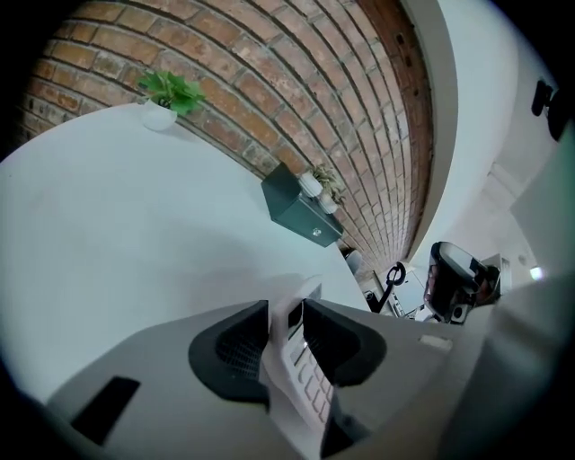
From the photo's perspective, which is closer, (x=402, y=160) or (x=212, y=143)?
(x=212, y=143)

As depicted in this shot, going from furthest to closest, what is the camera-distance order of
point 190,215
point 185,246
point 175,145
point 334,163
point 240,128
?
point 334,163 → point 240,128 → point 175,145 → point 190,215 → point 185,246

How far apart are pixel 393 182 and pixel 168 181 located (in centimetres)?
81.4

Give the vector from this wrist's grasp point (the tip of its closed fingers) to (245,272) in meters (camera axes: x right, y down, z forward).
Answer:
(-0.056, -0.004, 0.041)

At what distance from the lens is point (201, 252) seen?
0.12 metres

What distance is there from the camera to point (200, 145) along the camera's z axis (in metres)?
0.23

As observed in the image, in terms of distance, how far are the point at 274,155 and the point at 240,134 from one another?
0.11 metres

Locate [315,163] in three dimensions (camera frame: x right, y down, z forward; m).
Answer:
(0.093, -0.211, 0.399)

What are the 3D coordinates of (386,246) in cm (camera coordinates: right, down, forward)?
(104.5, 16.8, 122.2)

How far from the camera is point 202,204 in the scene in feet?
0.52

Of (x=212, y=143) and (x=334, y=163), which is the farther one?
(x=334, y=163)

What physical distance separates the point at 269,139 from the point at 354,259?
3.167 feet

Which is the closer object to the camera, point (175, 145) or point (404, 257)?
point (175, 145)

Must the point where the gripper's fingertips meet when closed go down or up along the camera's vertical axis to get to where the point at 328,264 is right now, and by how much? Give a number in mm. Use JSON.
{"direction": "down", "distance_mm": 44}

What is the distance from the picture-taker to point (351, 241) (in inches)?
34.32

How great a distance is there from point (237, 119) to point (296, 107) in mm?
144

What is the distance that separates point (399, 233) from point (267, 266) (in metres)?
1.40

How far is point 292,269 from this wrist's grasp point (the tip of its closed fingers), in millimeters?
115

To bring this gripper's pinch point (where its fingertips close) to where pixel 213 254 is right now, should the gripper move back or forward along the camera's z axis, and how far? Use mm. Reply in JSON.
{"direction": "forward", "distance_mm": 23}

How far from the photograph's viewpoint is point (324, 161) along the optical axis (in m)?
0.40

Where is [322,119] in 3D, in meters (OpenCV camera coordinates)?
(0.096, -0.298, 0.300)

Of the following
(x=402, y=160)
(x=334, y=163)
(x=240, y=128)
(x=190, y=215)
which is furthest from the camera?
(x=402, y=160)

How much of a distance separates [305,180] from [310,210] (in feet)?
0.26

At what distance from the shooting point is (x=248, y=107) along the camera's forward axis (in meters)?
0.24

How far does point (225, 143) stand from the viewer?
0.29 m

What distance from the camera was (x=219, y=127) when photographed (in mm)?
256

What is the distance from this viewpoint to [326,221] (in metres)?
0.33
